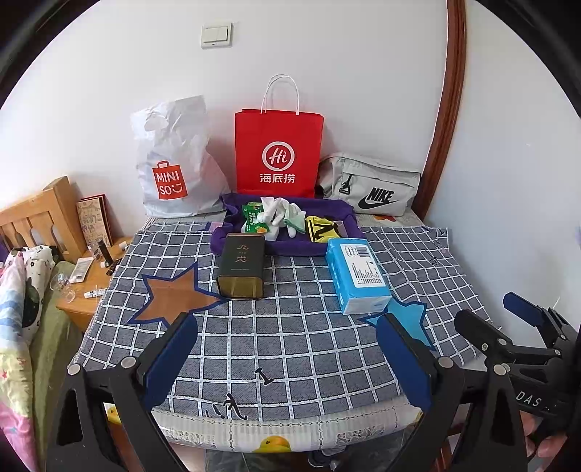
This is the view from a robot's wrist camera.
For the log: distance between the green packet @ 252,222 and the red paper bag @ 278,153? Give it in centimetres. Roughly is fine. It comes to 20 centimetres.
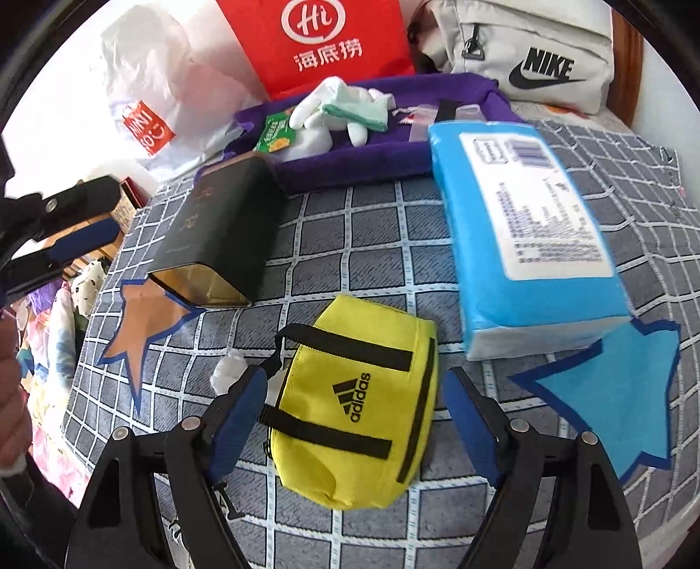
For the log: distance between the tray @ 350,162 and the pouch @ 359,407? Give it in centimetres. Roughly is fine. It comes to 18 centimetres.
